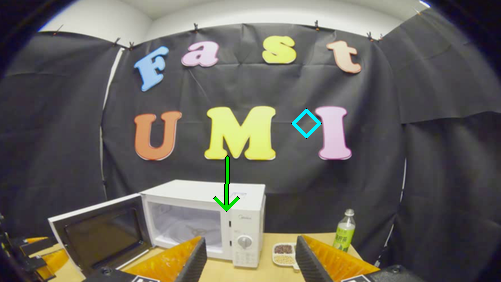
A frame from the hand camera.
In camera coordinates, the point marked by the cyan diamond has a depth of 860 millimeters.
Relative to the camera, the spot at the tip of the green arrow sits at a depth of 491 millimeters.
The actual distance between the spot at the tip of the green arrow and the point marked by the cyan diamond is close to 603 millimeters.
